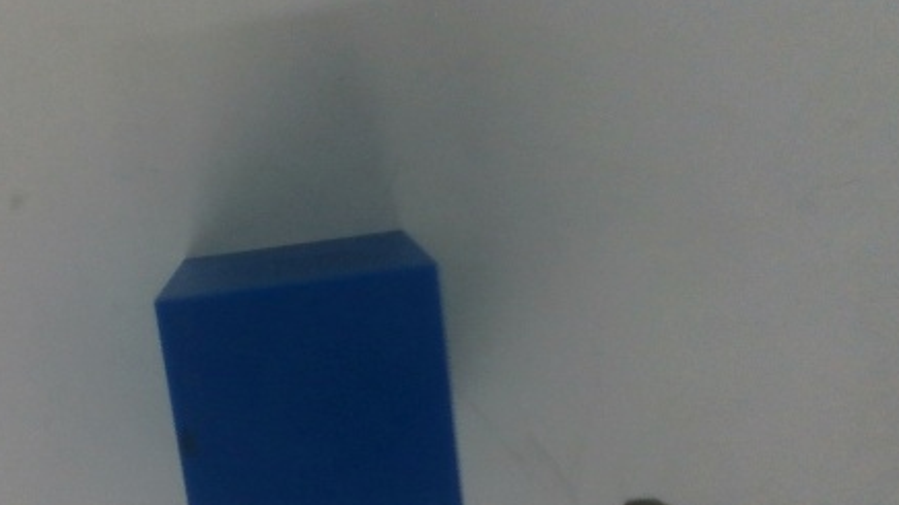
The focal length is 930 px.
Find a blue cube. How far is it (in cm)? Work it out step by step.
Location: (308, 398)
Endpoints: (174, 416), (448, 379)
Apparent size = √((448 - 174)² + (416 - 379)²) = 276 px
True size ≈ 4.8 cm
Depth = focal length × true size / apparent size = 930 × 4.8 / 276 = 16.2 cm
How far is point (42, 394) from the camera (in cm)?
21.6
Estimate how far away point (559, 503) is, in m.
0.222
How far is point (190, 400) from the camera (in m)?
0.163
